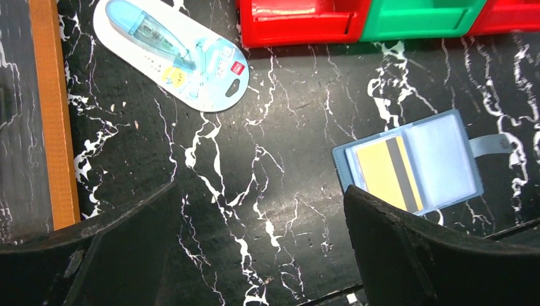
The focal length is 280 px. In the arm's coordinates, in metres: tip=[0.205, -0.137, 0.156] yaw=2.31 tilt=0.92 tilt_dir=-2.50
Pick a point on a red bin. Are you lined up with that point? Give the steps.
Red bin: at (280, 22)
Where the gripper would land, going straight down: (244, 177)
Offset right in the image ≈ 0.029 m
Offset up in the image ≈ 0.143 m
Image right, in the arm's axes = (cos(yaw), sin(yaw)) = (cos(2.31), sin(2.31)) = (-0.674, 0.739)
Image up, in the arm's axes = (-sin(yaw), cos(yaw)) = (-0.739, -0.674)
Move = offset right × image right + offset up × image up = 0.029 × (-0.674, 0.739) + 0.143 × (-0.739, -0.674) = (-0.125, -0.075) m
Goal = tip + move = (0.205, -0.137) + (-0.125, -0.075) = (0.080, -0.212) m
Distance to move = √((-0.125)² + (-0.075)²) = 0.146 m
Lined up (within 0.02 m)? 0.146 ≥ 0.02, so no
